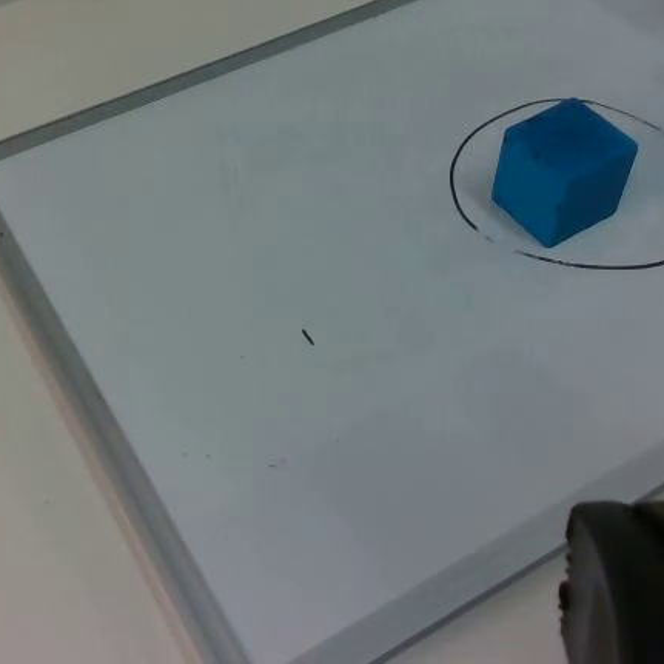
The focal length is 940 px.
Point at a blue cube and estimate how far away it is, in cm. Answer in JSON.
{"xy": [561, 171], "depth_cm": 48.2}
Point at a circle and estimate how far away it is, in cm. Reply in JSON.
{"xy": [590, 258], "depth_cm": 51.1}
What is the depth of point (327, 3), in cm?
69.9
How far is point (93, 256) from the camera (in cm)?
53.6
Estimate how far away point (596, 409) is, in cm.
45.0
